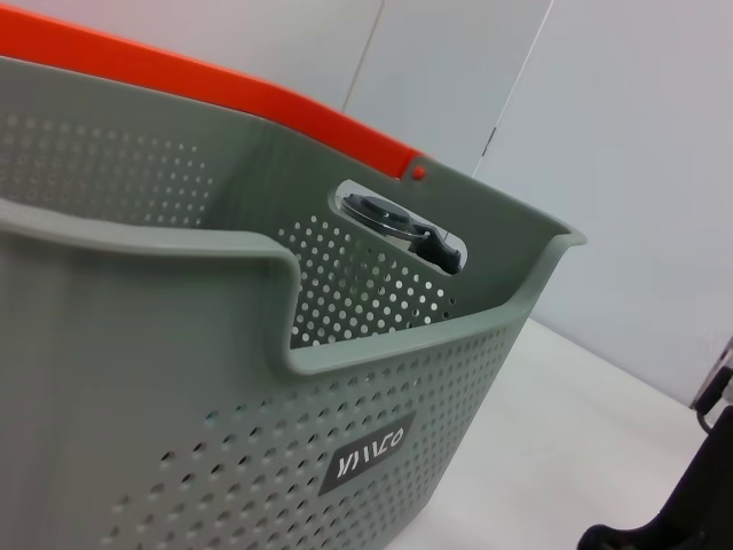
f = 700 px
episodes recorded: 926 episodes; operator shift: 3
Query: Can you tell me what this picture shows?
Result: A grey-green plastic basket with small holes and an orange-red handle stands on a white surface, with a pale wall behind it and a dark object visible through an opening in its side.
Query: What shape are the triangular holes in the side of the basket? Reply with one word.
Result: Round
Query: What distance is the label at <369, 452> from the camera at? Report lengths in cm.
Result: I'd estimate 27.0 cm.
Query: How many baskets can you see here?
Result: Just one basket
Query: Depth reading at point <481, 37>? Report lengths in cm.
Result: It's about 79.8 cm away.
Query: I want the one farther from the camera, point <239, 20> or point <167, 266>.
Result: The farther one is point <239, 20>.
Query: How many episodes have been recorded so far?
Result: So far, 926 episodes have been recorded.
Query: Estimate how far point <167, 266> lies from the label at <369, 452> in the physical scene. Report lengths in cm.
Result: Best guess: 15.3 cm.
